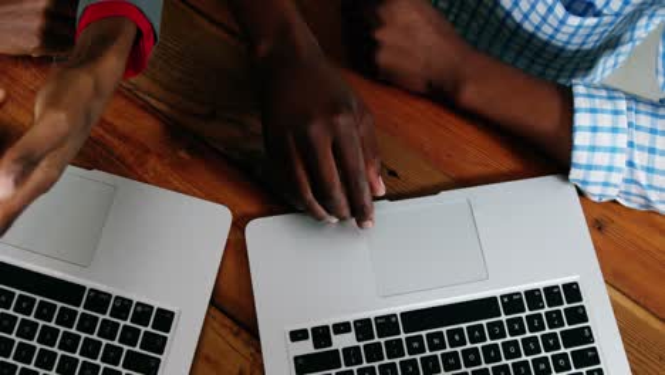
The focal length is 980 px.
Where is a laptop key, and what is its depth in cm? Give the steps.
Location: (451, 314)
Edges: (402, 323), (499, 307)
Size in the image = √((499 − 402)² + (323 − 307)²) = 98 px
Real size ≈ 9.3 cm
Distance from the camera = focal length × real size ÷ size in the image = 980 × 9.3 ÷ 98 = 93.0 cm
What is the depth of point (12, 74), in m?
0.980
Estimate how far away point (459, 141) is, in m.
1.000
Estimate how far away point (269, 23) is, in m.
0.971
